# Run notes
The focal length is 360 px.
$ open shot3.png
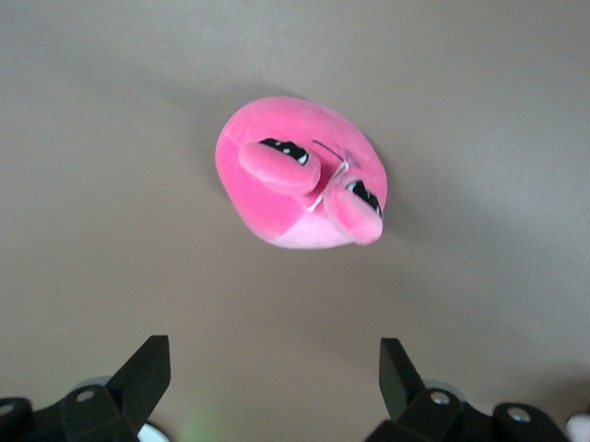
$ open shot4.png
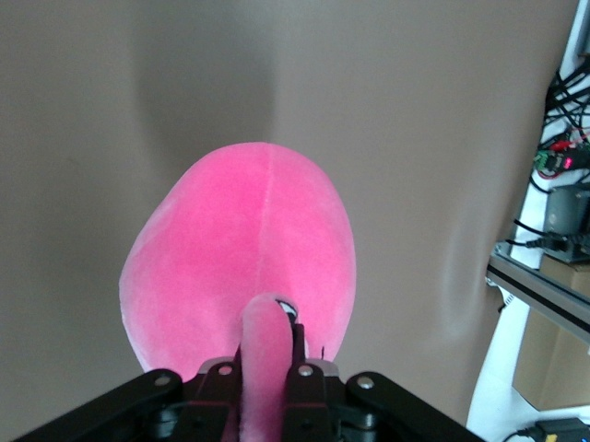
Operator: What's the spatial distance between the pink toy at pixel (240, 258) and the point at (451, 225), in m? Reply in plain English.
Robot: The distance from the pink toy at pixel (240, 258) to the point at (451, 225) is 0.488 m.
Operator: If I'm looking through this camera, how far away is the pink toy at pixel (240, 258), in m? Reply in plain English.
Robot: Relative to the camera, the pink toy at pixel (240, 258) sits at a depth of 0.166 m.
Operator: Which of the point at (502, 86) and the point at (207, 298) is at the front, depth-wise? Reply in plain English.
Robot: Of the point at (502, 86) and the point at (207, 298), the one in front from the camera's view is the point at (207, 298).
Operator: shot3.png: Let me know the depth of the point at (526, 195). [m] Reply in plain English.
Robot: From where the picture was taken, the point at (526, 195) is about 0.433 m away.
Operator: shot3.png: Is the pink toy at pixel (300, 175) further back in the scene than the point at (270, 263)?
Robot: No
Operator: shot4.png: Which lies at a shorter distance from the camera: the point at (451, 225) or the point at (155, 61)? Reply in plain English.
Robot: Of the two, the point at (451, 225) and the point at (155, 61), the one nearest the camera is the point at (155, 61).
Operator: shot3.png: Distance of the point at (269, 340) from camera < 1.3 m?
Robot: Yes
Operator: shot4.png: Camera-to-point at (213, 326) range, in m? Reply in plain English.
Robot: Seen from the camera, the point at (213, 326) lies at a depth of 0.153 m.
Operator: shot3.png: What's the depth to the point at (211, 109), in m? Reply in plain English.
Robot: The point at (211, 109) appears at a camera distance of 0.414 m.
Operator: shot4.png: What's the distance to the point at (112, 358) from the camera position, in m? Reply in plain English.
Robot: The point at (112, 358) lies at roughly 0.543 m from the camera.
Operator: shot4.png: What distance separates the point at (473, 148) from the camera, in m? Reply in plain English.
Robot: The estimated depth of the point at (473, 148) from the camera is 0.540 m.
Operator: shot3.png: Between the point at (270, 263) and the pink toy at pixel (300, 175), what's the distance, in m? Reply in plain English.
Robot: Going straight from the point at (270, 263) to the pink toy at pixel (300, 175) covers 0.257 m.
